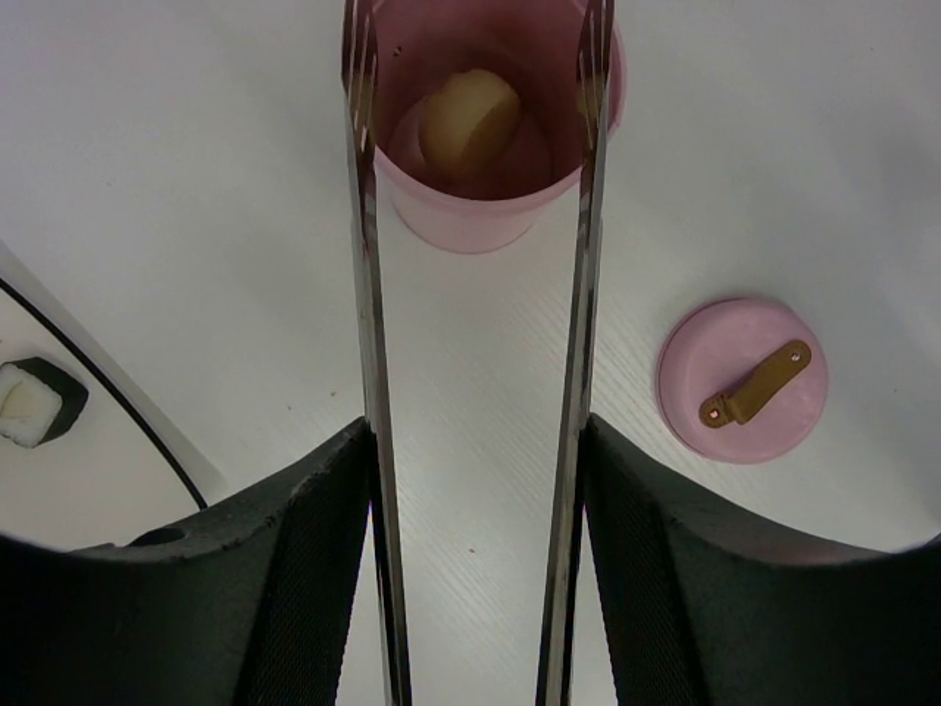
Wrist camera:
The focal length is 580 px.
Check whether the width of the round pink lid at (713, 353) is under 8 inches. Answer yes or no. Yes
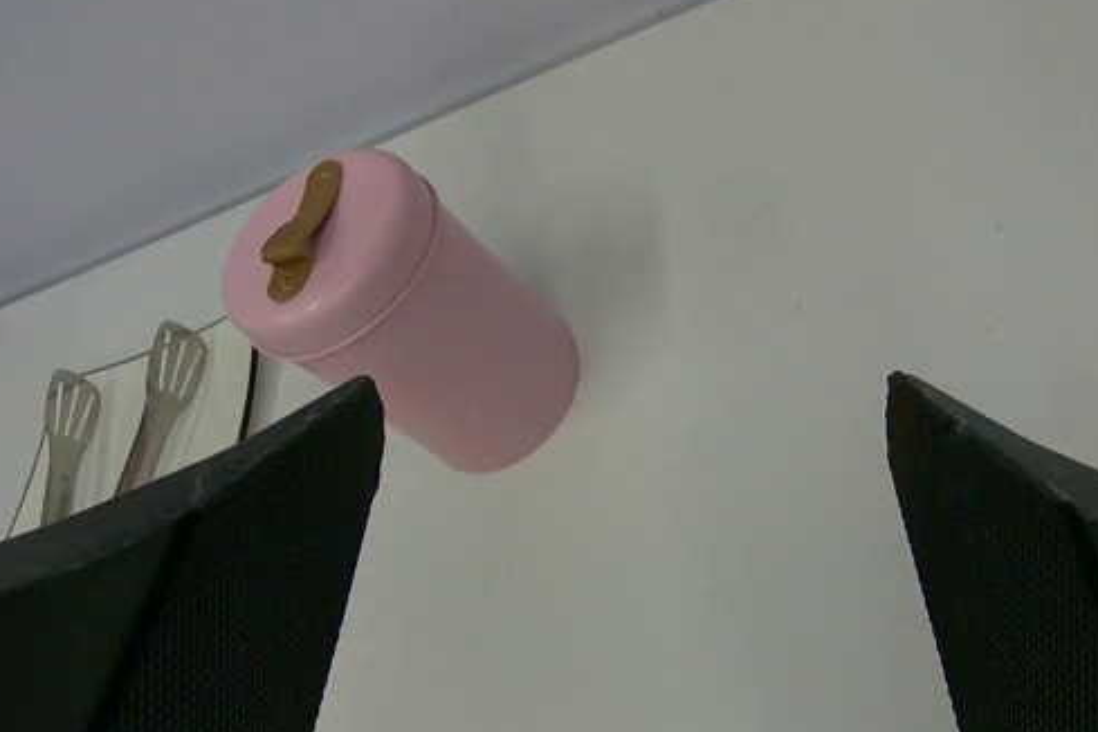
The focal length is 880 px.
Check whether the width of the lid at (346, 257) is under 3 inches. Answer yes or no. No
